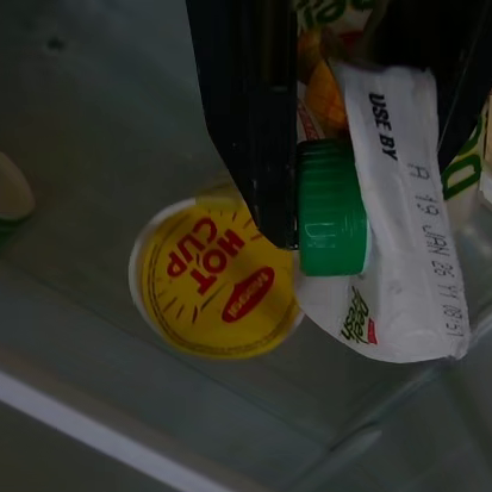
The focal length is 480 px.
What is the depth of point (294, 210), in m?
0.09
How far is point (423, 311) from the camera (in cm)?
8.3
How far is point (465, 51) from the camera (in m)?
0.07
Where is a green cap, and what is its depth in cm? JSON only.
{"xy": [331, 222], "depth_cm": 8.1}
